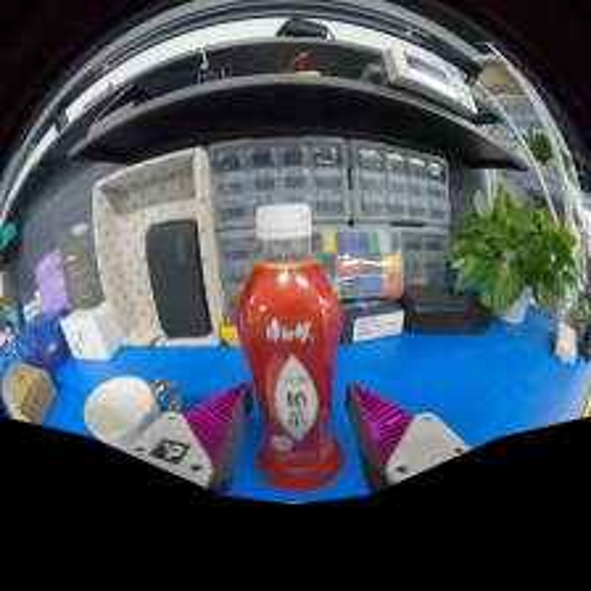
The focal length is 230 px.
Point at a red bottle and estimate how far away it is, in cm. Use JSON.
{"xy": [288, 312], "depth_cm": 11.0}
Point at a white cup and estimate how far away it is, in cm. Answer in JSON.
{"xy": [117, 410], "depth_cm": 16.5}
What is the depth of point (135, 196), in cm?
36.0
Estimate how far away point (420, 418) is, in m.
0.089
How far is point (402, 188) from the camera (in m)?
0.439
